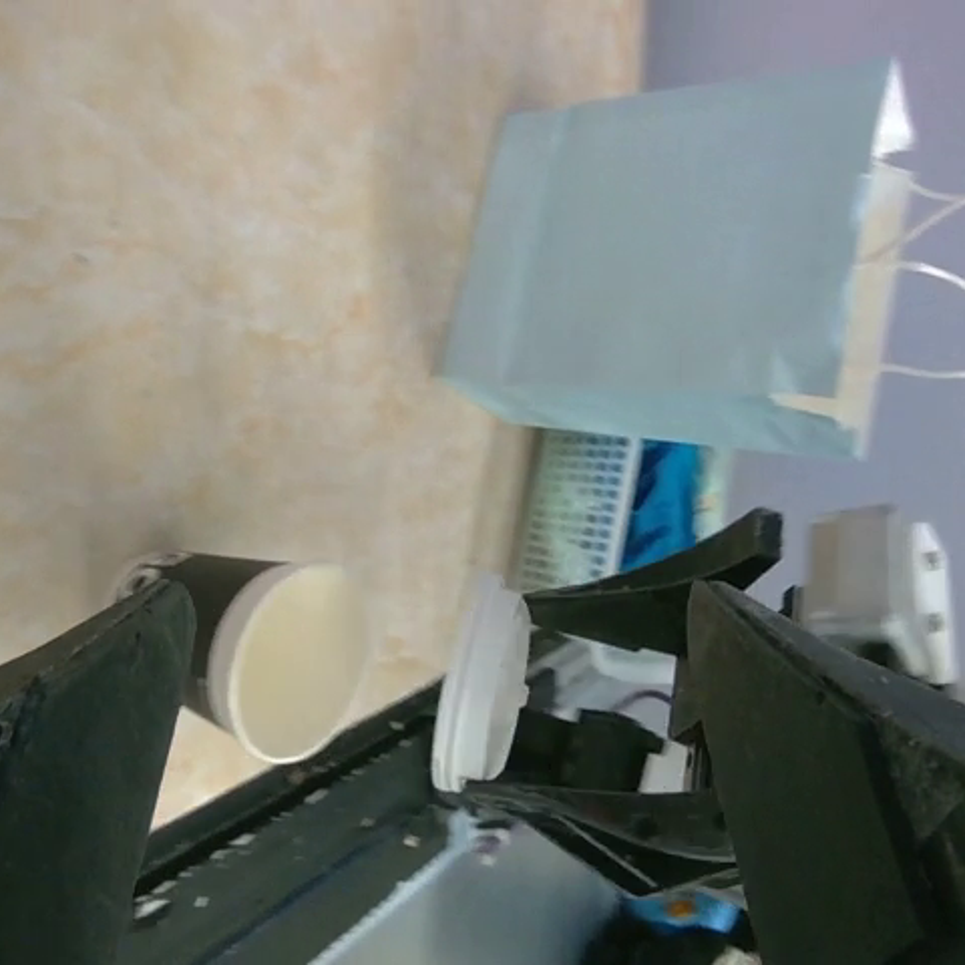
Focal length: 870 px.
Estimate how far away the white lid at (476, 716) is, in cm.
32.6
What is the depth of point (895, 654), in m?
0.23
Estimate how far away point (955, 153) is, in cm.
76.6
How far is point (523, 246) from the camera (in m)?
0.61
